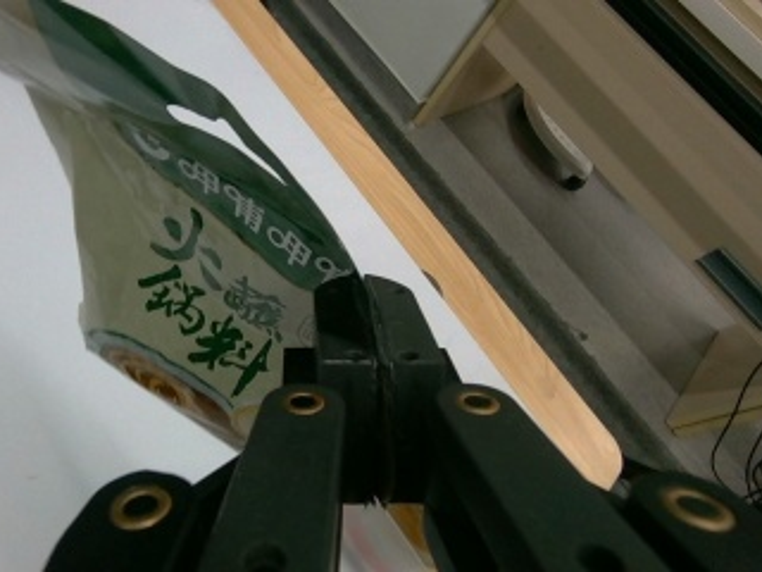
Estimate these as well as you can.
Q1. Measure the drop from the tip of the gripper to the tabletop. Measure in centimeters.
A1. 25.6 centimeters

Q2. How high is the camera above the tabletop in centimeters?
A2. 34.2 centimeters

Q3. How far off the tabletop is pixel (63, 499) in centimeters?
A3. 0.0 centimeters

